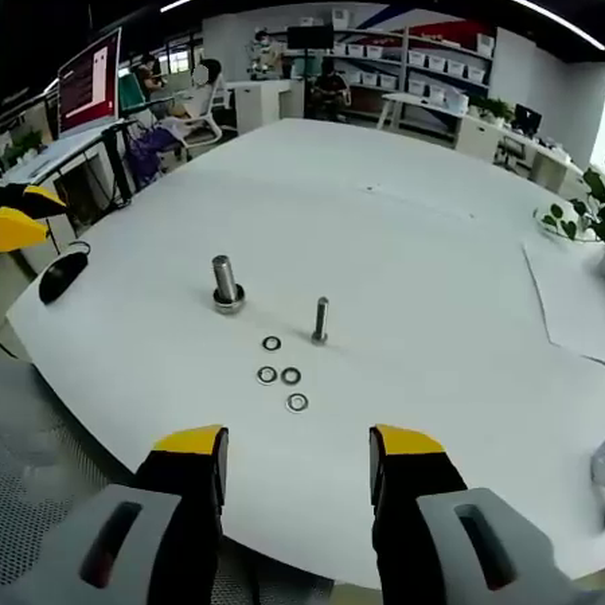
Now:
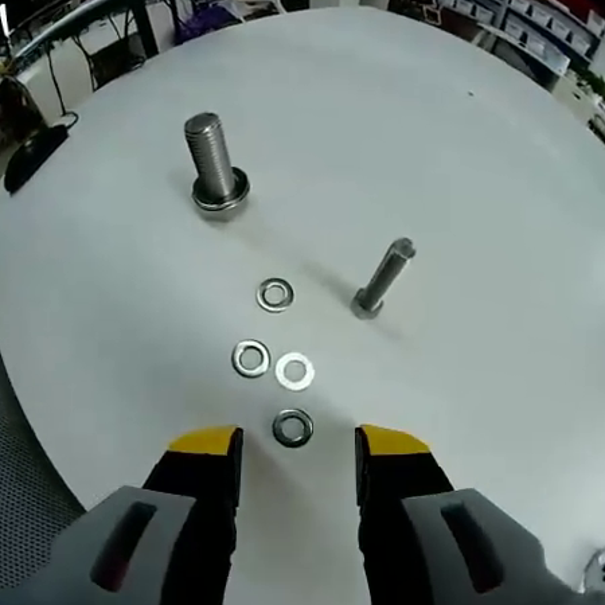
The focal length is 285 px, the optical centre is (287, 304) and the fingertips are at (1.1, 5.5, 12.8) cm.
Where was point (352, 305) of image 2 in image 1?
[311, 340]
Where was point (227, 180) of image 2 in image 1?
[233, 291]
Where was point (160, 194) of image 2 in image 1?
[187, 303]
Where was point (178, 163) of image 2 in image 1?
[192, 283]
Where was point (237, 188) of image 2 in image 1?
[238, 294]
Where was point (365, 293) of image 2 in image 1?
[316, 331]
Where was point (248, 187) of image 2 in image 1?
[243, 293]
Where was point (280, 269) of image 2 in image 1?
[271, 331]
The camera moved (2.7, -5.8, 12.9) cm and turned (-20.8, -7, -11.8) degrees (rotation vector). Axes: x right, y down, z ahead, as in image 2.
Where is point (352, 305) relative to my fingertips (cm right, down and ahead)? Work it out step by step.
In image 1: (311, 340)
Lens distortion: small
Without the rotation = (311, 340) rotated by (20.8, 7, 11.8) degrees = (350, 244)
Disparity in y = 244 - 305 = -61 px
Pixels from centre = 244 - 304 = -60 px
Depth = (focal length · move down - pixels from centre · move ahead) / disparity = (285 · (-5.8) - (-60) · 12.9) / (-61) = (-1653 - (-774)) / (-61) = -879 / (-61) = 14.4 cm
Right of the camera = (x - centre x) · depth / focal length = (352 - 287) · 14.4 / 285 = 3.3 cm
Down from the camera = (y - centre y) · depth / focal length = (305 - 304) · 14.4 / 285 = 0.1 cm
From the fingertips = (right, down, depth) - fingertips = (3.3, 0.1, 14.4) - (1.1, 5.5, 12.8) = (2.2, -5.4, 1.6) cm
Between the fingers? no
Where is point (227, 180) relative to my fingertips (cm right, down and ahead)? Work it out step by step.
In image 1: (233, 291)
Lens distortion: small
Without the rotation = (233, 291) rotated by (20.8, 7, 11.8) degrees = (281, 174)
Disparity in x = 281 - 227 = 54 px
Pixels from centre = 281 - 287 = -6 px
Depth = (focal length · move right - pixels from centre · move ahead) / disparity = (285 · 2.7 - (-6) · 12.9) / 54 = (769.5 - (-77.4)) / 54 = 846.9 / 54 = 15.7 cm
Right of the camera ≈ -3.6 cm
Down from the camera ≈ -7.4 cm
From the fingertips = (right, down, depth) - fingertips = (-3.6, -7.4, 15.7) - (1.1, 5.5, 12.8) = (-4.7, -12.9, 2.9) cm
Between the fingers? no
